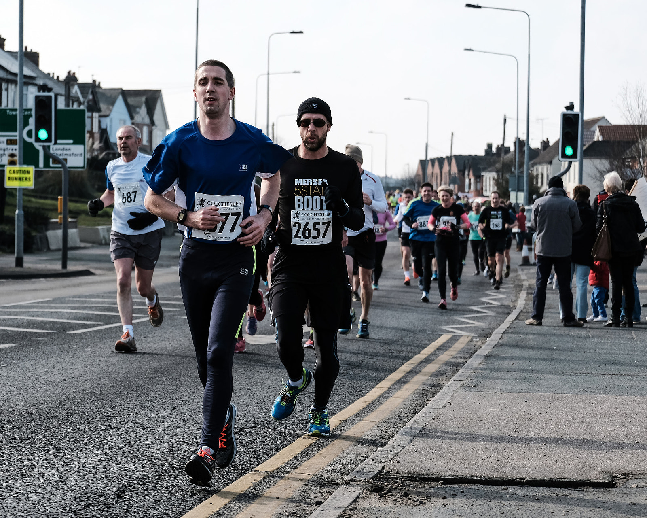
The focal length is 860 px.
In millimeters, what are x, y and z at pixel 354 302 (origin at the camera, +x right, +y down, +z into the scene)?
(496, 697, 13789)

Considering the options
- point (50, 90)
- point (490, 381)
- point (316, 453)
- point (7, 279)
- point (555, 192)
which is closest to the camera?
point (316, 453)

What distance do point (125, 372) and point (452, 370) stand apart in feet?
9.69

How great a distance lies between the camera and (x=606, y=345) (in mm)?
9219

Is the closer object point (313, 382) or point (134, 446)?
point (134, 446)

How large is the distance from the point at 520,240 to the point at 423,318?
812 inches

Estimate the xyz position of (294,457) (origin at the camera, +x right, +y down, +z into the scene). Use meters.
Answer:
(-0.17, 1.13, 4.91)

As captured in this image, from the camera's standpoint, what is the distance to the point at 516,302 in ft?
48.6

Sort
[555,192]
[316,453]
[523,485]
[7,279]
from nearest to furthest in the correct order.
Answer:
[523,485] → [316,453] → [555,192] → [7,279]

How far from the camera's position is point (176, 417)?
5.88 m

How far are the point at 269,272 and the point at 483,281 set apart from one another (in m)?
10.2

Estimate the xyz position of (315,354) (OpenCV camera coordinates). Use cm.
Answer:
(-5, 60, 540)

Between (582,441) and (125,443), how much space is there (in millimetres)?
2684

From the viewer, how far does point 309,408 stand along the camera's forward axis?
610 cm

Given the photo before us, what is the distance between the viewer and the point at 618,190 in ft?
36.1

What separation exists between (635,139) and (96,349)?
41017mm

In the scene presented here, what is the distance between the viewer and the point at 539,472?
430cm

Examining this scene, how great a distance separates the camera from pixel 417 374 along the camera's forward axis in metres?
7.74

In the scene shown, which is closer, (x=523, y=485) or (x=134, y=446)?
(x=523, y=485)

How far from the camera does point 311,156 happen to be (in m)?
5.35

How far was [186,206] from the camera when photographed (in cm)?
461

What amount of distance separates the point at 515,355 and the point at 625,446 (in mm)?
3655

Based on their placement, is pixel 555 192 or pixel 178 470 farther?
pixel 555 192
